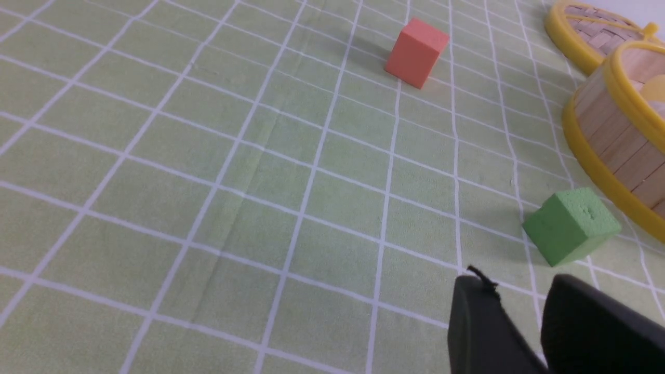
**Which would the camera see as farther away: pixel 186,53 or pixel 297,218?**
Pixel 186,53.

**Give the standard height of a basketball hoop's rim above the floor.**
A standard basketball rim is 10 feet, or about 3.05 metres, above the floor.

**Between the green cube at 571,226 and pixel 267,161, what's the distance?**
Roughly 18 centimetres.

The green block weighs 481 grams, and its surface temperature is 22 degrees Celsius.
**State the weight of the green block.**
The green block weighs 481 grams.

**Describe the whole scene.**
A pale green surface marked with a light grid holds a red block and a green block. A round container with a yellow rim and what looks like its lid are at the upper right. Dark gripper fingers reach in from the bottom right.

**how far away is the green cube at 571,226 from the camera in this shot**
Estimated at 28 centimetres.

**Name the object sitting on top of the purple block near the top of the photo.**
The block near the top is red rather than purple, and nothing is sitting on it.

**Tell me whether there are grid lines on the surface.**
Yes, there are.

